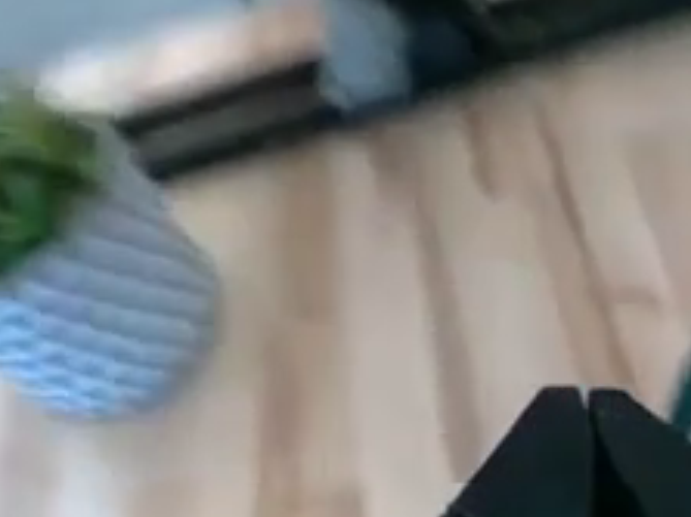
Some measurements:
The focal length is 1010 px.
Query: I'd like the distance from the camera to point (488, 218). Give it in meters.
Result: Approximately 0.584 meters
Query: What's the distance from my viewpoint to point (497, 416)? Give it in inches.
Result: Approximately 19.7 inches
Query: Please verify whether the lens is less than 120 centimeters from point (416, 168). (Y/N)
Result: Y
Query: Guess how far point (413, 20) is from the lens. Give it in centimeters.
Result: Approximately 62.9 centimeters
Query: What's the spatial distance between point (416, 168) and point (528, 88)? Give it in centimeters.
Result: Approximately 9.1 centimeters
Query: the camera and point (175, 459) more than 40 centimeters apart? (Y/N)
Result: Y
